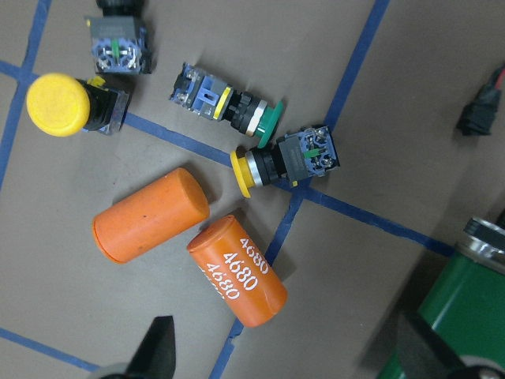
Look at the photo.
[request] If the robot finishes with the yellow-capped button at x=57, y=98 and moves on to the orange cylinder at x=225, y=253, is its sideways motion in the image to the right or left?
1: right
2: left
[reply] 1: right
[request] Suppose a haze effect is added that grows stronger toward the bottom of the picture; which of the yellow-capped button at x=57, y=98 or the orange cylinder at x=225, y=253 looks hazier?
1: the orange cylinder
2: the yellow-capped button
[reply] 1: the orange cylinder
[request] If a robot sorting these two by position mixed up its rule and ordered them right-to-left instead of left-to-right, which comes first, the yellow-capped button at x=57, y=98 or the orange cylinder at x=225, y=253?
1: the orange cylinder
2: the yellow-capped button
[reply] 1: the orange cylinder
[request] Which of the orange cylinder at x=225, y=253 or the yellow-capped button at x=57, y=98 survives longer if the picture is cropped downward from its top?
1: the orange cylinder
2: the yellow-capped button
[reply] 1: the orange cylinder
